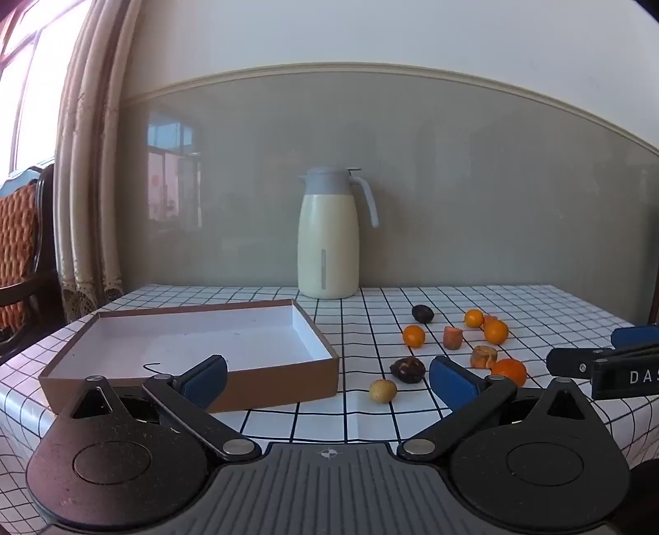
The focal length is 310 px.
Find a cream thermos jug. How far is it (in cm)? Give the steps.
Pixel: (328, 233)
Edge pixels: (335, 298), (340, 168)
Size in pixels = sqrt((340 - 335)^2 + (298 - 168)^2) = 130 px
Physical size: about 26.7 cm
Depth = focal length * physical size / size in pixels = 310 * 26.7 / 130 = 63.7 cm
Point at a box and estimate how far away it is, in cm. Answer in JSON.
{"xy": [287, 346], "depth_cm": 42.3}
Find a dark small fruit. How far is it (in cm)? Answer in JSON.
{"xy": [410, 370], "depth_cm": 32.7}
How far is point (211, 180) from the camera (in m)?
0.698
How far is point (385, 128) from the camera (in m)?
0.663
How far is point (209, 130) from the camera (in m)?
0.669
